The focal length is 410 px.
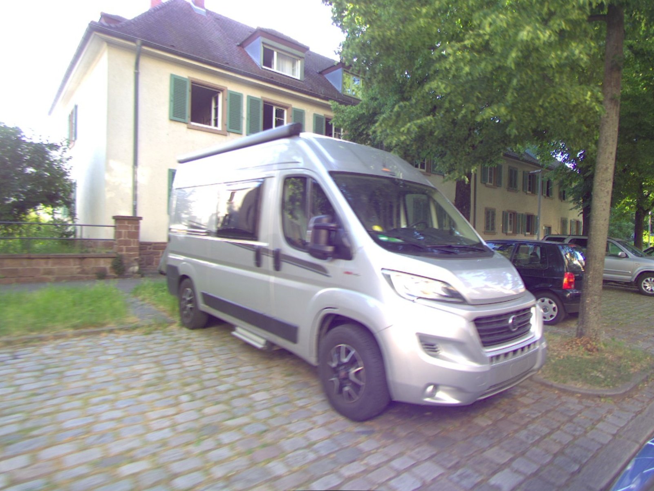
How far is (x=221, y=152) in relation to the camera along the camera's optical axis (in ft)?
17.4

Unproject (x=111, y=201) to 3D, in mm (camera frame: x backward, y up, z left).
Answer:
(-11622, 1214, 6101)

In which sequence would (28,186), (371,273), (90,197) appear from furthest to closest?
(90,197) > (28,186) > (371,273)

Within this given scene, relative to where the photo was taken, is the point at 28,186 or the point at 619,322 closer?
the point at 619,322

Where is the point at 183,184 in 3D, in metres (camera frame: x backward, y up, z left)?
(-6.26, 0.90, 2.21)

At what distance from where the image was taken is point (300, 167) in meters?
3.91

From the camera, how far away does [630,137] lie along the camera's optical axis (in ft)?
43.9

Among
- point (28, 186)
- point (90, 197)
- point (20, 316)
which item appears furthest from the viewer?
point (90, 197)

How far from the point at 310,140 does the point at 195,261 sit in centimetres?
271

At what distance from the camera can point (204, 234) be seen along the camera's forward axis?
5419mm

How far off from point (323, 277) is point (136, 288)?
5.67m

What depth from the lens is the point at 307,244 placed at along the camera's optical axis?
353 cm

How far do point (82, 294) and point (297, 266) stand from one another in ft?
16.2

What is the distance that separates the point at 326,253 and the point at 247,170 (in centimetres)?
181

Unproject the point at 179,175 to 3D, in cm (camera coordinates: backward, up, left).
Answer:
(-636, 105, 230)

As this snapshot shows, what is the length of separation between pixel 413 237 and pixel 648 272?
11.9 metres

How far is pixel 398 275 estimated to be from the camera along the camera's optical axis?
10.3 ft

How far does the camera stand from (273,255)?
4089 millimetres

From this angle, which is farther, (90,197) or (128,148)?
(90,197)

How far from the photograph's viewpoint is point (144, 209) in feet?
41.4

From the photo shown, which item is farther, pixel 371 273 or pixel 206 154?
pixel 206 154

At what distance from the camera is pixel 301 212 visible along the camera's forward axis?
433 cm

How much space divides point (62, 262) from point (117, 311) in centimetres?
468
